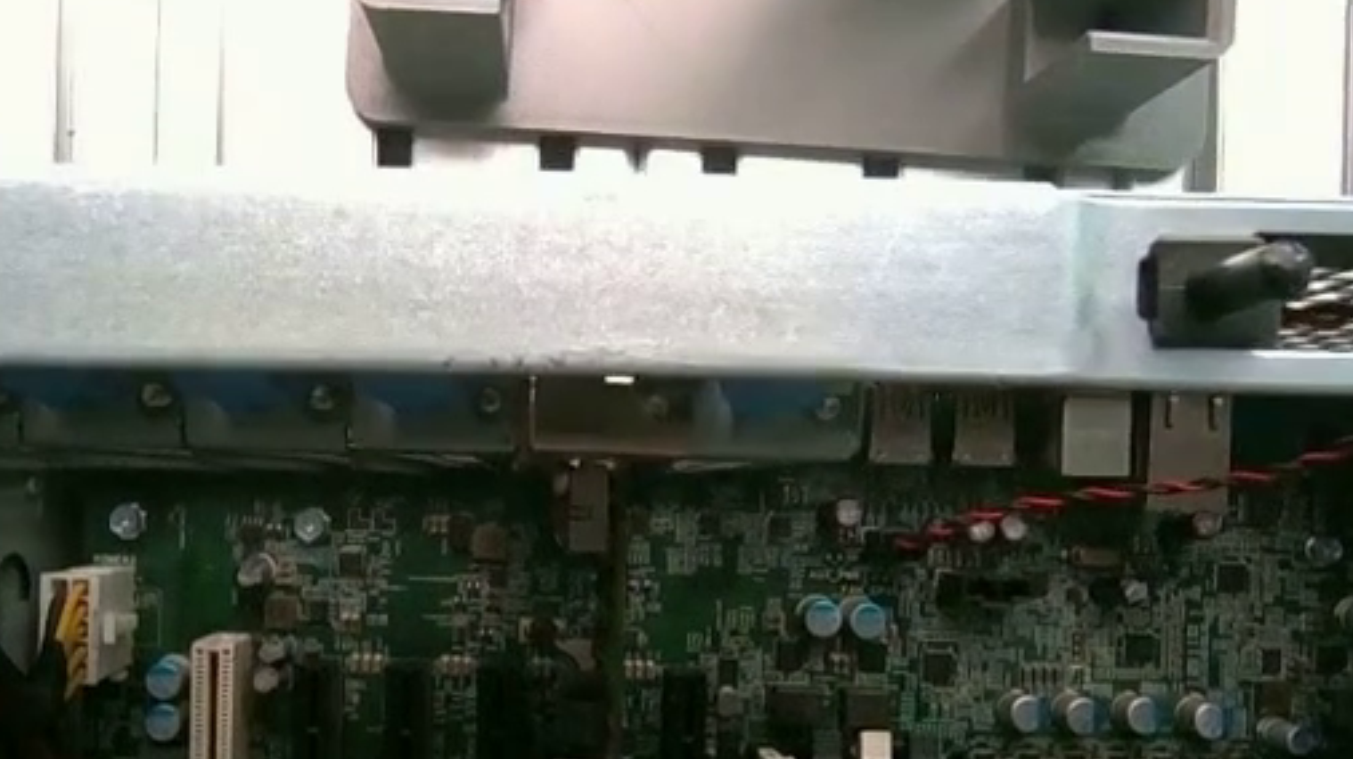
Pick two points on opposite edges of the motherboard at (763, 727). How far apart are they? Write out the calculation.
True span ≈ 27.9 cm
Edge pixels: (88, 704), (1325, 747)
Span in pixels = √((1325 - 88)² + (747 - 704)²) = 1238 px
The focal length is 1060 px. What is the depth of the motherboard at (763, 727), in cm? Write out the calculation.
Distance = focal length · true span / span in pixels = 1060 · 27.9 / 1238 = 23.9 cm
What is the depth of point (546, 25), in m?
0.253
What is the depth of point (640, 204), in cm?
8.7
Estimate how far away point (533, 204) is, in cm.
8.7
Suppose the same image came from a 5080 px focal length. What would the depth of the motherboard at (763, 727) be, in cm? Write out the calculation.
Distance = focal length · true span / span in pixels = 5080 · 27.9 / 1238 = 114.5 cm
